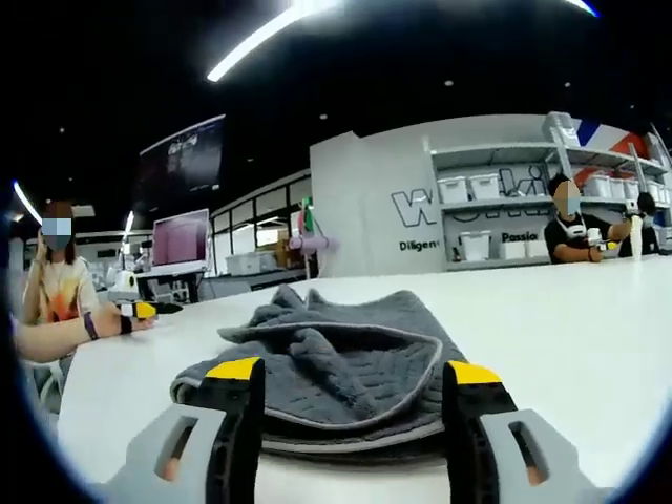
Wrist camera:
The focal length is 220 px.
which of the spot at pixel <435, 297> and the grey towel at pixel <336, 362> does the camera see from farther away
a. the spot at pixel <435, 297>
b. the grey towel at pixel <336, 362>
a. the spot at pixel <435, 297>
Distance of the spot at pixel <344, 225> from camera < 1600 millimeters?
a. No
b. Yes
a. No
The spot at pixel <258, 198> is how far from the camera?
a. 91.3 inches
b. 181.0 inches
b. 181.0 inches
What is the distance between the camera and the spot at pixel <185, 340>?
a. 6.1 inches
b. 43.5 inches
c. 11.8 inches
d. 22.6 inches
c. 11.8 inches
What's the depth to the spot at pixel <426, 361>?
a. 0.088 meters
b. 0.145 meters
b. 0.145 meters
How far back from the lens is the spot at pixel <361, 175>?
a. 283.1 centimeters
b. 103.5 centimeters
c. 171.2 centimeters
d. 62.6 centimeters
a. 283.1 centimeters
